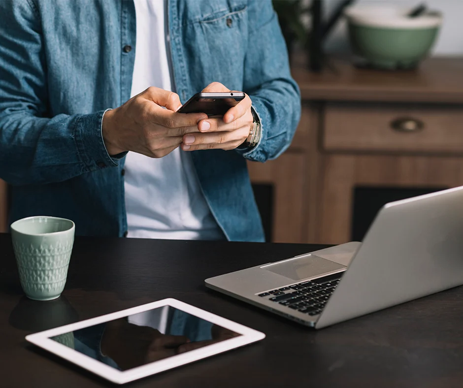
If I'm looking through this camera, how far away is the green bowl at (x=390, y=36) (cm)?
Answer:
319.1
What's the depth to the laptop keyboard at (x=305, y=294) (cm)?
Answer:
149.4
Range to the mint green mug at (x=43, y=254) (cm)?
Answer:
148.1
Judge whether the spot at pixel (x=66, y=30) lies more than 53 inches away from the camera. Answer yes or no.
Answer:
Yes.
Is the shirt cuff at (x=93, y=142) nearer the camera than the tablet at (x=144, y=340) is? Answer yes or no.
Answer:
No.
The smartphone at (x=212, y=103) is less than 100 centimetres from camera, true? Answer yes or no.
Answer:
No.
